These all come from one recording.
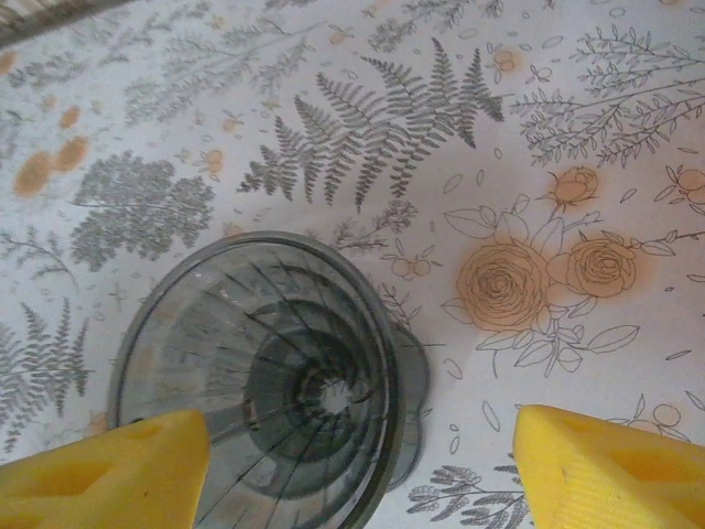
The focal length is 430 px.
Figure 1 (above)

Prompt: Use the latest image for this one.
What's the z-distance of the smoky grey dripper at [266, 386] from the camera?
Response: 187 millimeters

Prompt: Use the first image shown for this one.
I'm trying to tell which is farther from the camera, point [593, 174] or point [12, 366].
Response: point [12, 366]

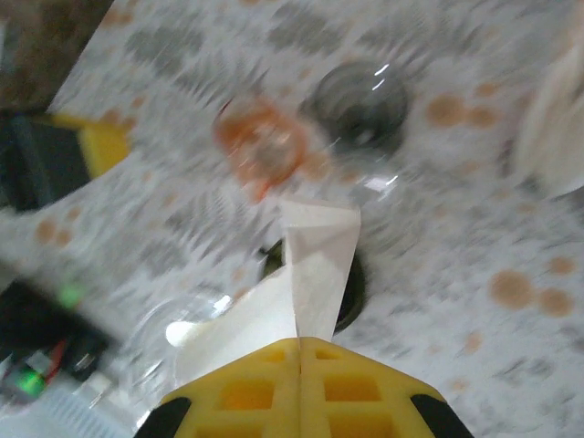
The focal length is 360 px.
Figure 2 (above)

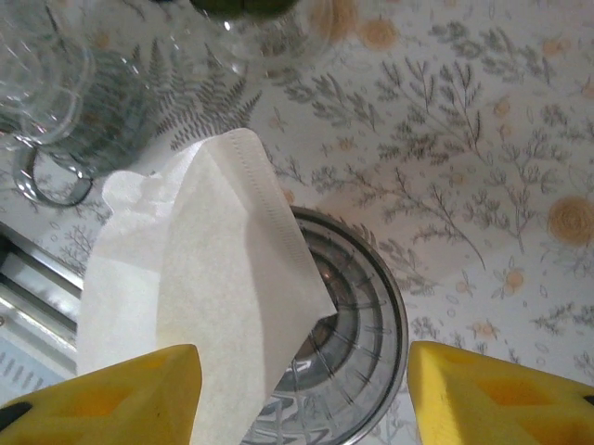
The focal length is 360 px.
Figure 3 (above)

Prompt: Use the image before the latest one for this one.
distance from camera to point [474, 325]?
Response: 369 millimeters

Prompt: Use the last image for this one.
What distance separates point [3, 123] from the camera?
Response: 230 millimeters

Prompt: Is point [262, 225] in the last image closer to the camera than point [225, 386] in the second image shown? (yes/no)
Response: no

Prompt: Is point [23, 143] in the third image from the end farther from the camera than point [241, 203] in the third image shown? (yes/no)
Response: yes

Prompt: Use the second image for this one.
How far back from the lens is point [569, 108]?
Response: 333 millimeters

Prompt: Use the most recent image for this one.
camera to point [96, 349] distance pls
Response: 134 millimeters

